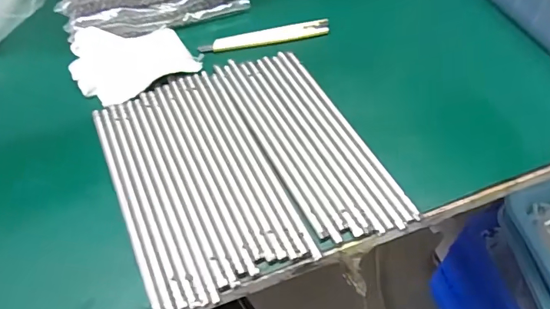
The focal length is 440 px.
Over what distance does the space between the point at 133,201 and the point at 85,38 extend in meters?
0.198

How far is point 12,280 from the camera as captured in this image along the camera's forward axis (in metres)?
0.598

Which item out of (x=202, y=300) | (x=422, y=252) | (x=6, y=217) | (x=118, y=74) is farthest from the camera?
(x=422, y=252)

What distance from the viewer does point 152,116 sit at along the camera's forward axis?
42.5 centimetres

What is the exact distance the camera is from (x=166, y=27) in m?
0.487

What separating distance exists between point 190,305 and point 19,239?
0.396 m

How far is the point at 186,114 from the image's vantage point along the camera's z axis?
42.4cm

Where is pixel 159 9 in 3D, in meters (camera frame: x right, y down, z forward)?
(-0.126, -0.157, 0.479)

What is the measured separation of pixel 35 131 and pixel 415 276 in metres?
0.851

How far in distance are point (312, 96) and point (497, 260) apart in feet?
1.879

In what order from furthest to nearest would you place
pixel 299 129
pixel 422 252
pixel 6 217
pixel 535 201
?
pixel 422 252 > pixel 535 201 > pixel 6 217 > pixel 299 129

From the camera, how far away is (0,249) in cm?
58.1

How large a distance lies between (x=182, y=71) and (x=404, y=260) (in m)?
0.799

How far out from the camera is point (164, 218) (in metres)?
0.361

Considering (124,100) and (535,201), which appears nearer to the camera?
(124,100)

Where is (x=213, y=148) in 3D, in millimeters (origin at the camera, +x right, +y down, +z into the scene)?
(-55, -5, 399)

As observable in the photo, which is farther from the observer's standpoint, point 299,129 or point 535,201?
point 535,201

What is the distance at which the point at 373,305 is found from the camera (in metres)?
1.049

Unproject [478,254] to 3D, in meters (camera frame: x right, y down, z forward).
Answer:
(0.384, 0.189, 0.831)

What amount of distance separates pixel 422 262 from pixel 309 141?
2.521 feet

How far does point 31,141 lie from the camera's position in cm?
59.2

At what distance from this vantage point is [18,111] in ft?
1.868
